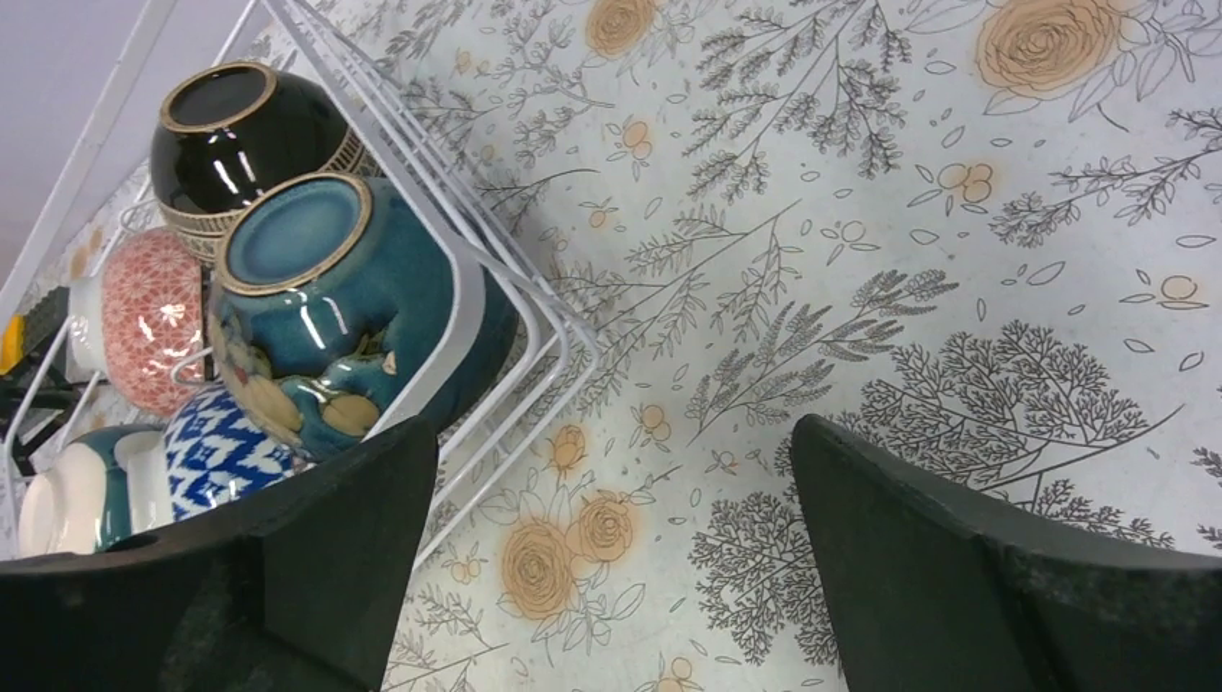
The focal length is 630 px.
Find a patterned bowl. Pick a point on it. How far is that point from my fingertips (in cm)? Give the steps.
Where the fingertips would meet: pixel (613, 429), depth: about 14.9 cm
Patterned bowl: pixel (133, 306), depth: about 30.0 cm
Forward = object depth - fingertip depth = 30.0 - 14.9 = 15.1 cm
Right of the fingertips: about -23.5 cm
Down from the fingertips: about -4.1 cm
Distance = sqrt(forward^2 + right^2 + down^2) = sqrt(15.1^2 + (-23.5)^2 + (-4.1)^2) = 28.2 cm
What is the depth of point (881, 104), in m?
0.231
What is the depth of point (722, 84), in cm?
26.8
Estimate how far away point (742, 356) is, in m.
0.244
